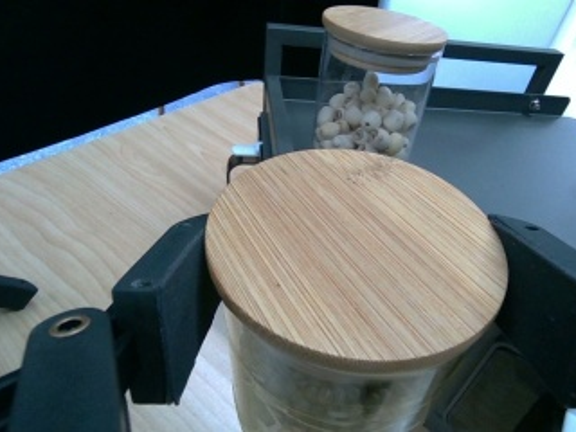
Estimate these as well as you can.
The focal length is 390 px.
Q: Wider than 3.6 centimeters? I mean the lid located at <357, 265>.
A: Yes
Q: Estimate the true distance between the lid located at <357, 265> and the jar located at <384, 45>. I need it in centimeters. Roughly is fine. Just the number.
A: 14
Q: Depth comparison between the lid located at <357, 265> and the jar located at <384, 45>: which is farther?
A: jar
